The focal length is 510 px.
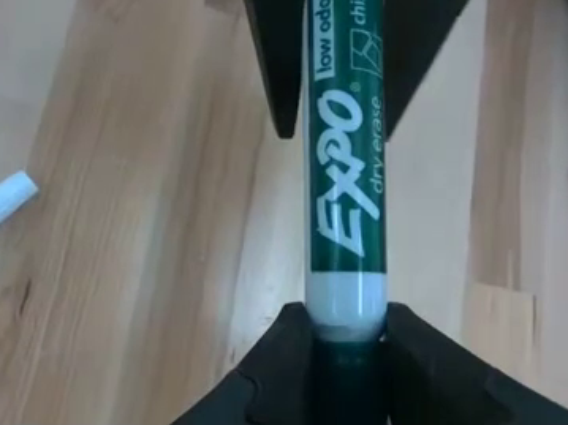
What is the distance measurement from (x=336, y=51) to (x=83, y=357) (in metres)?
0.13

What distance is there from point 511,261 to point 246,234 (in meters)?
0.12

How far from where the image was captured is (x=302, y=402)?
69mm

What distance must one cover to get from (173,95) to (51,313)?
8.8cm

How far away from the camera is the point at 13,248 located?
0.17 m

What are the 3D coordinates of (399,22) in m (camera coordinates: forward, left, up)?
(0.119, -0.027, 0.043)

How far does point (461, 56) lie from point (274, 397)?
0.717 feet

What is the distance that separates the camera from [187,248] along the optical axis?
7.24 inches

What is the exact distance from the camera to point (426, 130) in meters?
0.23

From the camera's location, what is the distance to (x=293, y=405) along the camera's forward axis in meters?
0.06

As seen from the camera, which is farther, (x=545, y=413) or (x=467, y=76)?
(x=467, y=76)

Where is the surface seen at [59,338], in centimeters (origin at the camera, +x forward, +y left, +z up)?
(16.5, 7.2, -4.1)

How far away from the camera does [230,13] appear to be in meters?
0.21

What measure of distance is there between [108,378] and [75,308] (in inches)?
1.00

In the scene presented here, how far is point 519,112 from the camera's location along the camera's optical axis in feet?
0.81

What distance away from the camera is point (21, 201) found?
16.6cm

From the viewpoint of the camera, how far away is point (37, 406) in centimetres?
15.9

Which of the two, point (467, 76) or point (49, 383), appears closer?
point (49, 383)

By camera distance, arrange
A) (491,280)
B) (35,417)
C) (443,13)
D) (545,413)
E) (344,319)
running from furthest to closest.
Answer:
(491,280)
(35,417)
(443,13)
(344,319)
(545,413)

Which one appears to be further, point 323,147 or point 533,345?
point 533,345

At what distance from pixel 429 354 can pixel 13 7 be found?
0.596 feet

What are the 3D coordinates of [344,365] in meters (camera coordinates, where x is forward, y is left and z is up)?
(0.093, -0.011, -0.028)

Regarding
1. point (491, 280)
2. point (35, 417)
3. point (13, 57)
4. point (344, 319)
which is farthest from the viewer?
point (491, 280)
